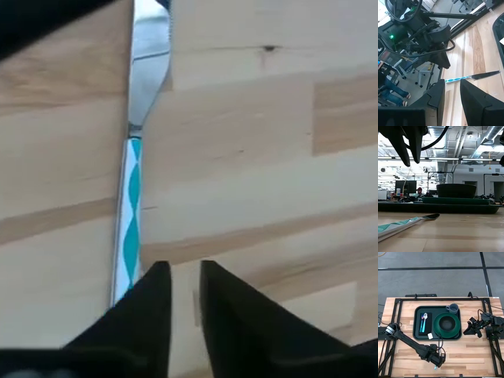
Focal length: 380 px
To face the teal-and-white handle at (x=128, y=199) head-on, the hand should translate 23 mm left and 1 mm up.
Looking through the camera, the teal-and-white handle at (x=128, y=199) is about 176 mm away.
